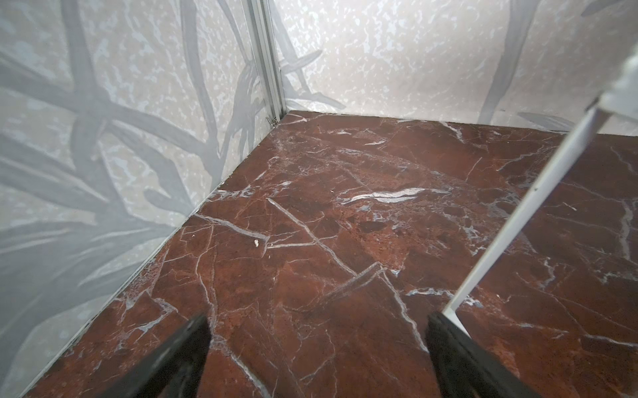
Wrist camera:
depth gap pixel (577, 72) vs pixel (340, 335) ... 14.2 cm
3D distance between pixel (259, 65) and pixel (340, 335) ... 44.0 cm
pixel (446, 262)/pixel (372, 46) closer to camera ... pixel (446, 262)
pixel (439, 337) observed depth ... 8.4 cm
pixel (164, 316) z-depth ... 19.0 cm
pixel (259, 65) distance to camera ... 42.6 cm
